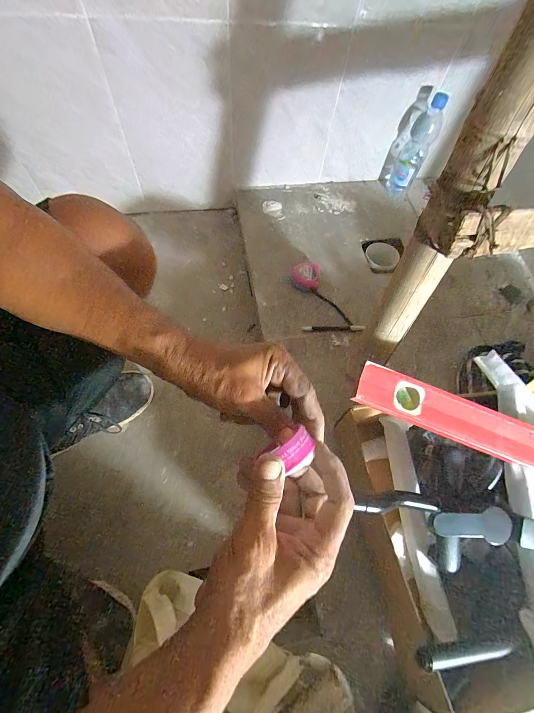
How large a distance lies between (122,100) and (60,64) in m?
0.112

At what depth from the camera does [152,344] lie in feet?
0.875

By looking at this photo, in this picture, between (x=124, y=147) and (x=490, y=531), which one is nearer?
(x=490, y=531)

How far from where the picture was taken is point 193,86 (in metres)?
0.664

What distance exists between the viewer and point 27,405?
386mm

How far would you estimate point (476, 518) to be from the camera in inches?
14.40

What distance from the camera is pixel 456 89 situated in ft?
2.395

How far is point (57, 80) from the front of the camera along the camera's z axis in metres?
0.610

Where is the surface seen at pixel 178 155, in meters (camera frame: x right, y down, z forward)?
(-0.226, -0.511, 0.774)

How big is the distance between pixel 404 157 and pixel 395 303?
0.637 meters

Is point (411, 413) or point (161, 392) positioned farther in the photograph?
point (161, 392)

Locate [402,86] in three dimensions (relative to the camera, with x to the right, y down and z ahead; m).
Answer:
(0.307, -0.613, 0.692)

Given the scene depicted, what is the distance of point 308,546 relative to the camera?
0.727 ft

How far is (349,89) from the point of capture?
2.164ft

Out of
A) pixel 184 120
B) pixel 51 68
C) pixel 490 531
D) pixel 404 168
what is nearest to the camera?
pixel 490 531

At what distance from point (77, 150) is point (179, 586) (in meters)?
0.909

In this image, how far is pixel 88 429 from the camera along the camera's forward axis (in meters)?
0.590

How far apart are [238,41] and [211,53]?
0.058 metres

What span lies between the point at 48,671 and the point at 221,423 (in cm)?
41.5

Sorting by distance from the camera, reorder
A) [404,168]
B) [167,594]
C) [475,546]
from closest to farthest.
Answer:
[167,594] → [475,546] → [404,168]

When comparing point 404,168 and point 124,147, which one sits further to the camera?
point 404,168

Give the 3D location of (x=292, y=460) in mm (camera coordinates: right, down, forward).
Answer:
(20, 81, 238)

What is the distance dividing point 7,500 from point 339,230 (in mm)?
825
